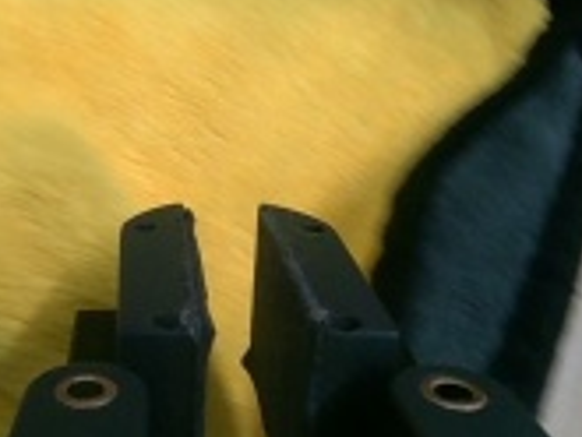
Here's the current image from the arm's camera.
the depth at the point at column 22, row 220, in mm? 133mm
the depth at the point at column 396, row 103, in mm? 208mm
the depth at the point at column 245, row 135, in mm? 182mm
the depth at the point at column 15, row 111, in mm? 156mm
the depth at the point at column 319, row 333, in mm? 81mm
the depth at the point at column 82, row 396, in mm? 73mm
